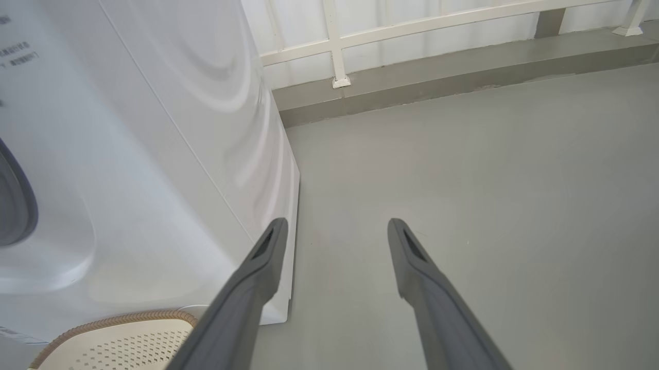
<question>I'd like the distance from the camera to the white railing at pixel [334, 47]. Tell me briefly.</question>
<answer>Depth: 0.864 m.</answer>
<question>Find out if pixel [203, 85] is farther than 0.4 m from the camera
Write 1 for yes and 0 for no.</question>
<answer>0</answer>
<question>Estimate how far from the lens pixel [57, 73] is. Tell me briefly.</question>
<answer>About 0.144 m from the camera.</answer>
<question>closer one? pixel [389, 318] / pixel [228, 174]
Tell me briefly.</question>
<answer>Pixel [228, 174], by the look of it.</answer>
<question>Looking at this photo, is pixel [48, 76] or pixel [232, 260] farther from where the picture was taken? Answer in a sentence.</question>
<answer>Pixel [232, 260] sits farther back.</answer>
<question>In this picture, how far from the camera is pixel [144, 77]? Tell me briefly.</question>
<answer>Maybe 0.194 m.</answer>
